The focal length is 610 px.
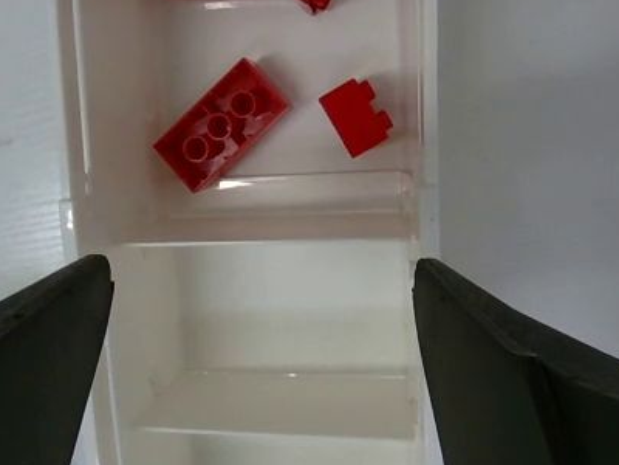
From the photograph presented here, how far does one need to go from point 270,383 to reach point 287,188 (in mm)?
101

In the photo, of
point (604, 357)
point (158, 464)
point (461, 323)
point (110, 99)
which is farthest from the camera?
point (158, 464)

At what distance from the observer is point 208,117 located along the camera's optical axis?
0.30m

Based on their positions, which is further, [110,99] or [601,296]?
[601,296]

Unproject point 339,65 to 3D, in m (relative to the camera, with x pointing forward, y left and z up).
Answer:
(0.298, -0.015, 0.083)

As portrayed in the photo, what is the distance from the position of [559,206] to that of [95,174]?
0.22 meters

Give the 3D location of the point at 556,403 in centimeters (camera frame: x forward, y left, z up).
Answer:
(7.5, -2.9, -2.0)

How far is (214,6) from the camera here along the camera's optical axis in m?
0.30

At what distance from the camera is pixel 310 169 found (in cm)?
30.8

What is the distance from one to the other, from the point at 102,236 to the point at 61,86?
0.06 m

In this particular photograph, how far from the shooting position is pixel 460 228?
30.8 centimetres

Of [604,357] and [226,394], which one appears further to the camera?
[226,394]

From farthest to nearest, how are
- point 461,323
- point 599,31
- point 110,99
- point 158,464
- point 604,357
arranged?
point 158,464 → point 599,31 → point 110,99 → point 461,323 → point 604,357

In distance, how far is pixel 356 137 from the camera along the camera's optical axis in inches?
10.80

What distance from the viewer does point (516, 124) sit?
29.5cm

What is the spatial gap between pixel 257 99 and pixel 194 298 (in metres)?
0.11

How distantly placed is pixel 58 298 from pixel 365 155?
0.21 metres

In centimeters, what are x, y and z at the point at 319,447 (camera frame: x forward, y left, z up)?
(33.8, -0.5, -11.6)

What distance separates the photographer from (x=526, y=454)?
0.08 meters

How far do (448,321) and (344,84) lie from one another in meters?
0.17

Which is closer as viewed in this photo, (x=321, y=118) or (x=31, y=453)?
(x=31, y=453)

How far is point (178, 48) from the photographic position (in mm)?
305

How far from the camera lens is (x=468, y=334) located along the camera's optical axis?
0.356 ft
